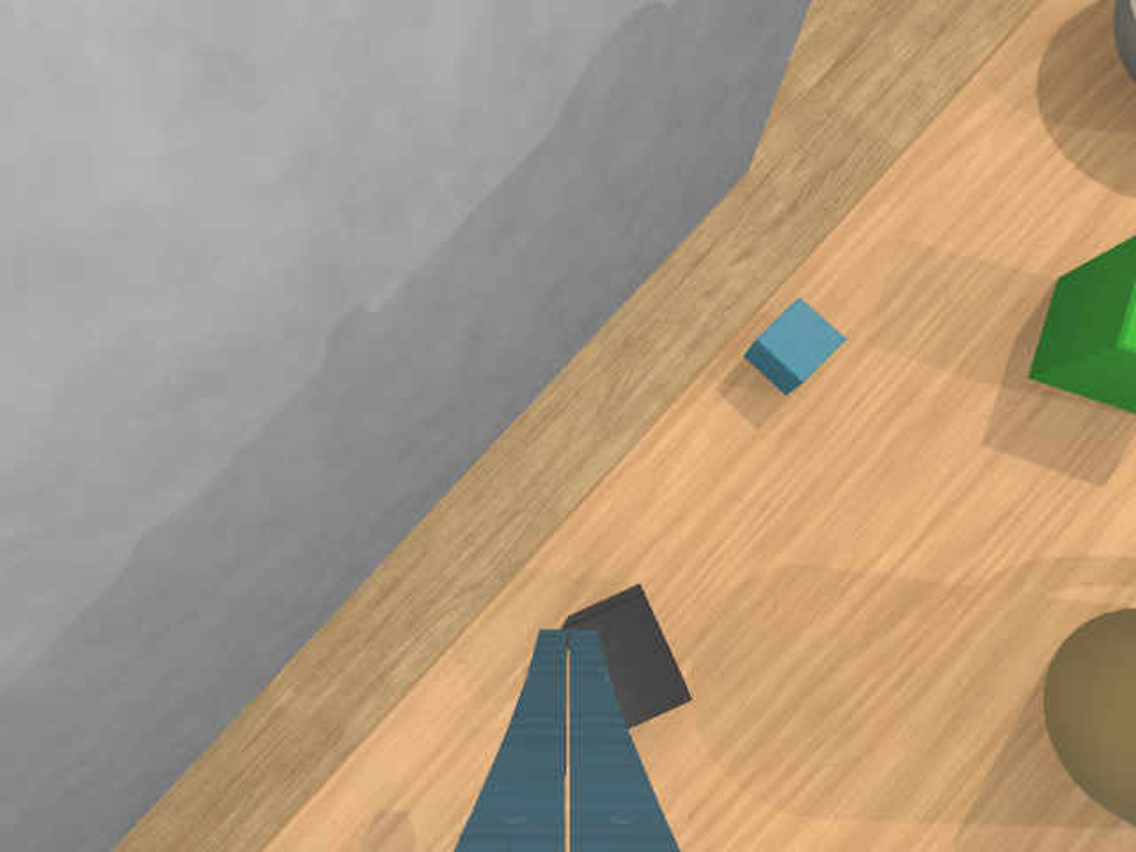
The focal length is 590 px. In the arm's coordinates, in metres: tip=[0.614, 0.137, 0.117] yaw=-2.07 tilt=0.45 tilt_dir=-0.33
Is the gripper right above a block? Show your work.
Block: pixel (634, 655)
Spot straight below the gripper: (594, 588)
Offset right in the picture ≈ 0.015 m
Offset up in the picture ≈ -0.019 m
Picture right, in the arm's axes = (cos(yaw), sin(yaw)) = (cos(-2.07), sin(-2.07)) = (-0.479, -0.878)
Picture up, in the arm's axes = (-sin(yaw), cos(yaw)) = (0.878, -0.479)
Move = offset right × picture right + offset up × picture up = 0.015 × (-0.479, -0.878) + (-0.019) × (0.878, -0.479) = (-0.024, -0.004) m
Target = tip + move = (0.614, 0.137) + (-0.024, -0.004) = (0.590, 0.133) m
Distance to move = √((-0.024)² + (-0.004)²) = 0.024 m
Lined up (within 0.02 m)? 0.024 ≥ 0.02, so no
